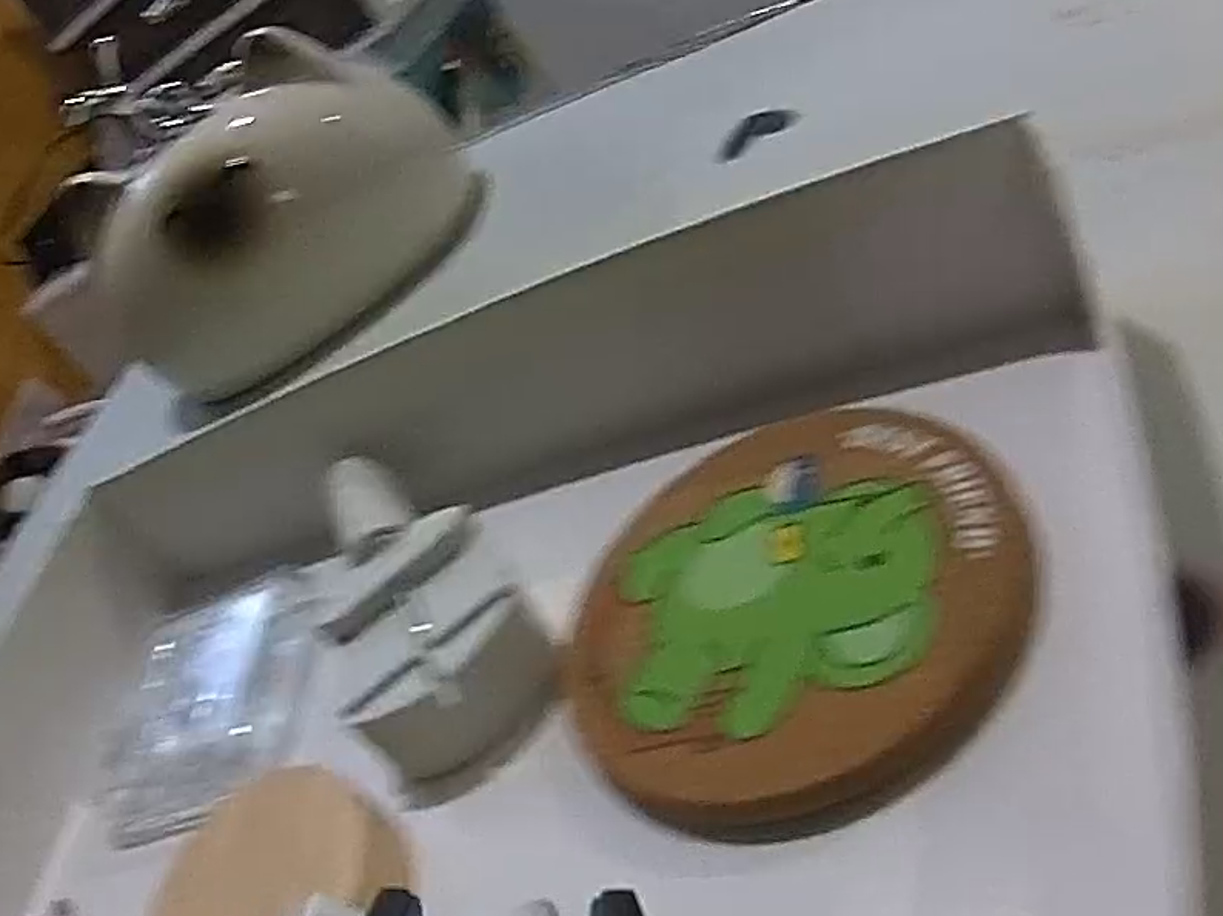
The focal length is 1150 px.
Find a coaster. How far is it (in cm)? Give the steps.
Position in the image: (814, 615)
Opposite edges: (576, 723), (1025, 519)
Size in the image = sqrt((1025 - 576)^2 + (723 - 519)^2) = 493 px
True size: about 9.4 cm
Distance = focal length * true size / size in the image = 1150 * 9.4 / 493 = 21.9 cm
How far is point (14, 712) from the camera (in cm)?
34.1
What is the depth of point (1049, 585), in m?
0.188
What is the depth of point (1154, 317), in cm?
21.6
